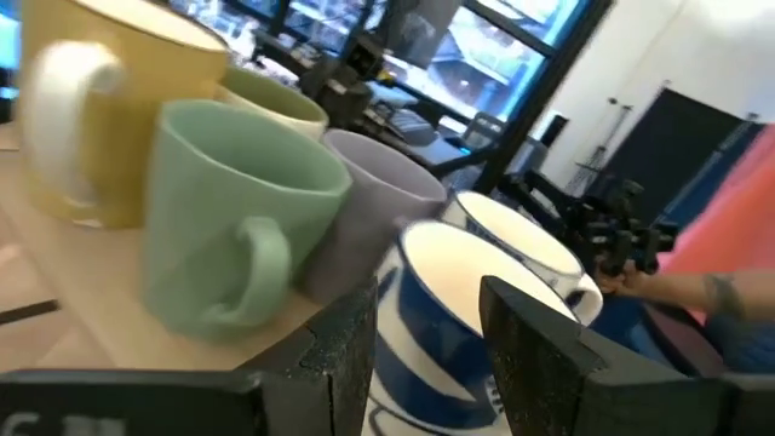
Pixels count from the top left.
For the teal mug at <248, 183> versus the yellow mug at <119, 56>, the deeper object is the yellow mug.
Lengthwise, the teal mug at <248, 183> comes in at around 4.8 inches.
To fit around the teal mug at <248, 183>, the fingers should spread 3.1 inches.
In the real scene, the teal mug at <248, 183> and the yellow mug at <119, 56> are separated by 3.7 inches, point to point.
